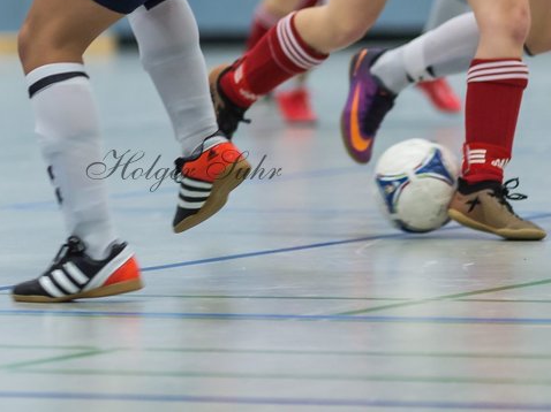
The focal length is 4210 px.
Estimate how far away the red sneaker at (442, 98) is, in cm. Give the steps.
Edge pixels: (429, 80), (456, 114)
Real size across the view ≈ 17.4 cm
Size in pixels = sqrt((456 - 429)^2 + (114 - 80)^2) = 43 px
Distance = focal length * real size / size in pixels = 4210 * 17.4 / 43 = 1703.6 cm
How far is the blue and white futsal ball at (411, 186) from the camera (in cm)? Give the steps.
Edge pixels: (415, 137), (415, 233)
Real size across the view ≈ 22.5 cm
Size in pixels = 233 - 137 = 96 px
Distance = focal length * real size / size in pixels = 4210 * 22.5 / 96 = 986.7 cm
